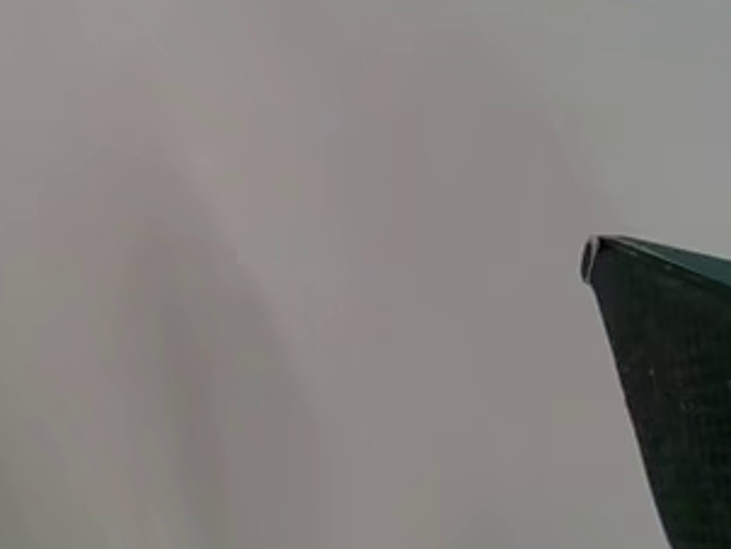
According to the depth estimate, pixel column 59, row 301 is 17.1 cm from the camera.
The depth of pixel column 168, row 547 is 14.5 cm.
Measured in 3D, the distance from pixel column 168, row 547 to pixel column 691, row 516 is 8.4 cm.
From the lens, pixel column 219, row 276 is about 18.3 cm away.
